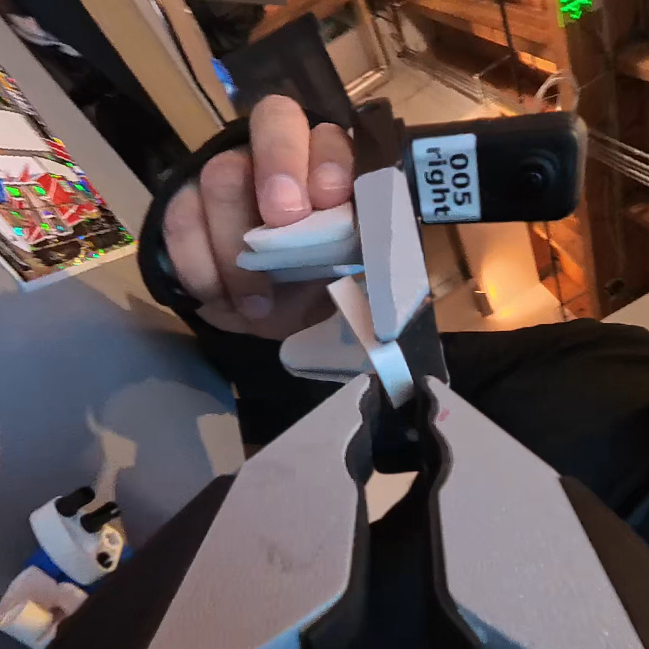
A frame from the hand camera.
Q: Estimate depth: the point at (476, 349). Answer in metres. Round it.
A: 0.42 m
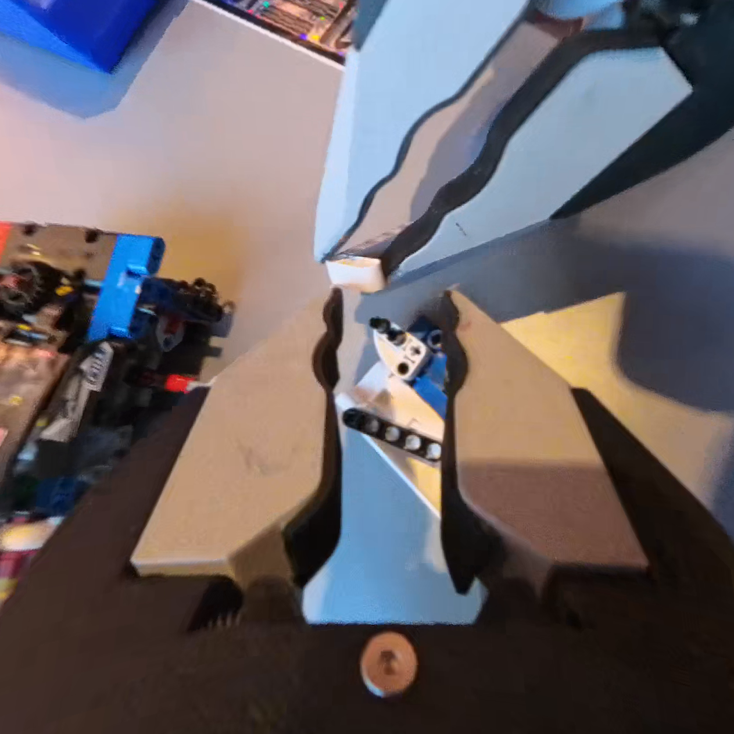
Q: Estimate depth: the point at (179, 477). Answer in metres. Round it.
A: 0.08 m
